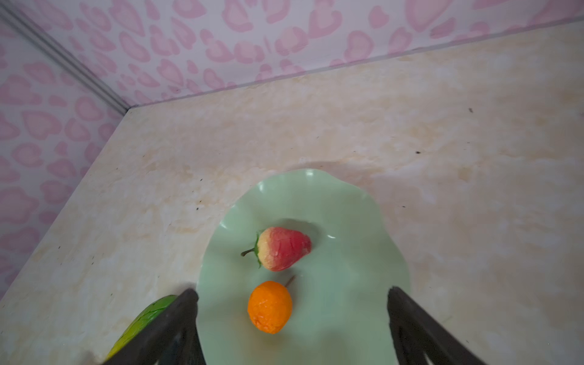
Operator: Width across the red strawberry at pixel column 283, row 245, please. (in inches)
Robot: 2.2
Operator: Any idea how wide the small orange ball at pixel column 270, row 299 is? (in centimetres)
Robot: 4.8
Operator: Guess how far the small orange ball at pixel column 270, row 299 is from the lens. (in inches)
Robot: 8.7
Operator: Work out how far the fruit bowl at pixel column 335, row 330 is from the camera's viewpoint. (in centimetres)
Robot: 22.0
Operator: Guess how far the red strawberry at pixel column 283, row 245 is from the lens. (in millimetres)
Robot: 243
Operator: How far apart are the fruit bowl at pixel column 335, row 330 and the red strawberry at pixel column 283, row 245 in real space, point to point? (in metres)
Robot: 0.100
